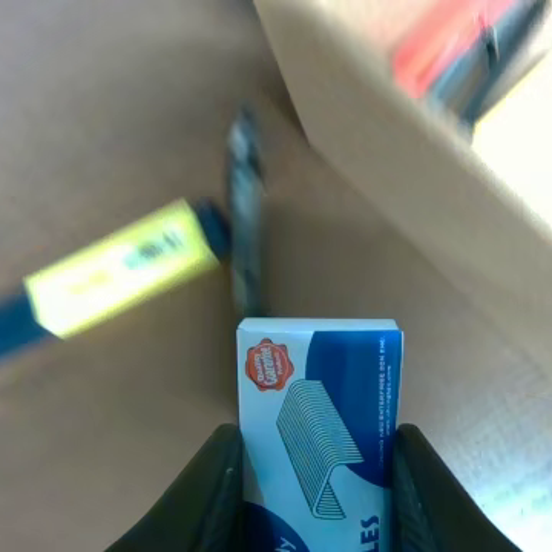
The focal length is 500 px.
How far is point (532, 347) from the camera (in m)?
0.182
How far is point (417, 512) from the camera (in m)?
0.067
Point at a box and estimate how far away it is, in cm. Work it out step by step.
Position in the image: (318, 365)
Edge pixels: (243, 435), (393, 435)
Size in pixels = 393 - 243 = 150 px
True size ≈ 2.6 cm
Depth = focal length × true size / size in pixels = 500 × 2.6 / 150 = 8.7 cm
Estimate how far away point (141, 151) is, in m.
0.229
